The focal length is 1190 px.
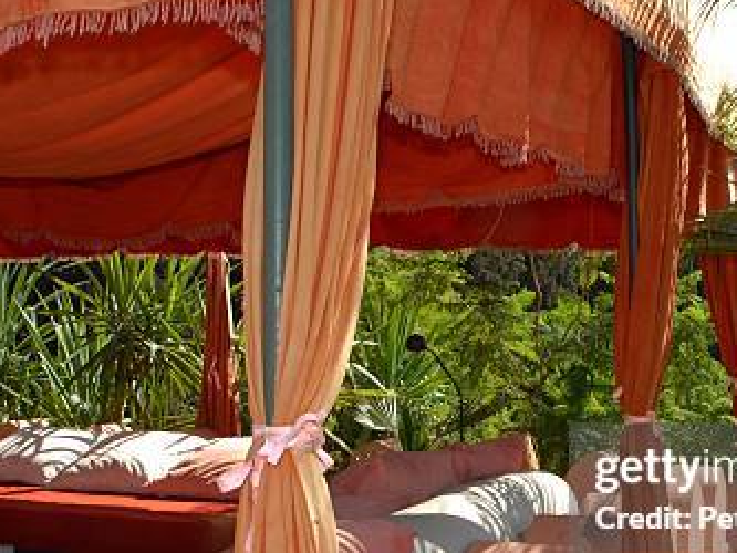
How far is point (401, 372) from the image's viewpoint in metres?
7.78

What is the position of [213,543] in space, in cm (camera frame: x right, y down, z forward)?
(-64, 110, 490)

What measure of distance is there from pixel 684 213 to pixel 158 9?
264 centimetres

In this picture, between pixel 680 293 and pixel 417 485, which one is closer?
pixel 417 485

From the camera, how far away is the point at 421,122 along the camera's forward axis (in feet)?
9.51

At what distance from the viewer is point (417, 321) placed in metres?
8.15

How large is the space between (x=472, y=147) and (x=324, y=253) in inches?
107

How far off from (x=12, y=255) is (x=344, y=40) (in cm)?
503

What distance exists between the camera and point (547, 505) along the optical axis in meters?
3.93

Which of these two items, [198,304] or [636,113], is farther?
[198,304]

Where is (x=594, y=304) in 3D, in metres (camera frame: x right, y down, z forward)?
(1.57, 0.19, 8.22)

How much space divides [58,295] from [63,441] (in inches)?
115

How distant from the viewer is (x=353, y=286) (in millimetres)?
1796

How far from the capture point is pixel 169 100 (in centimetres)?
344

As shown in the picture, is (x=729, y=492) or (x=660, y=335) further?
(x=729, y=492)

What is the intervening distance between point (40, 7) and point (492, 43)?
1.30m

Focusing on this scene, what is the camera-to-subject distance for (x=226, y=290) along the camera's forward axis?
6.90 m

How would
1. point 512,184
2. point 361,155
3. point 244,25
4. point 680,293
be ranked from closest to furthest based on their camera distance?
point 361,155, point 244,25, point 512,184, point 680,293

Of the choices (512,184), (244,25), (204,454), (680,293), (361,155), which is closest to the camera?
(361,155)

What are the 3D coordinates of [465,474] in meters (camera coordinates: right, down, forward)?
(0.34, 0.68, 4.07)

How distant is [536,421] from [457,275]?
1346 mm

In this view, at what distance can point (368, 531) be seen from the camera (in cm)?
237

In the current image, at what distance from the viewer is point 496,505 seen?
3452 mm
